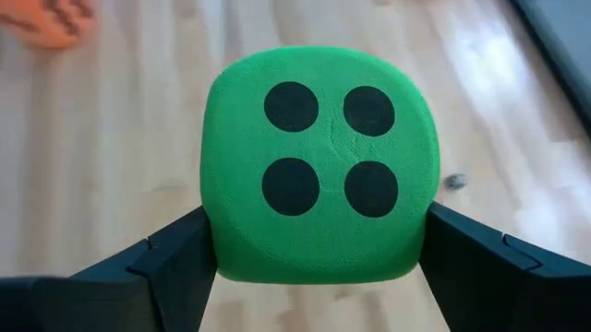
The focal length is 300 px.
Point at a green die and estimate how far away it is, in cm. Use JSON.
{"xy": [320, 150], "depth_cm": 9.2}
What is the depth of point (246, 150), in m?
0.090
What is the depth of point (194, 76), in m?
0.371
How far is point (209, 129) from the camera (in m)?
0.092
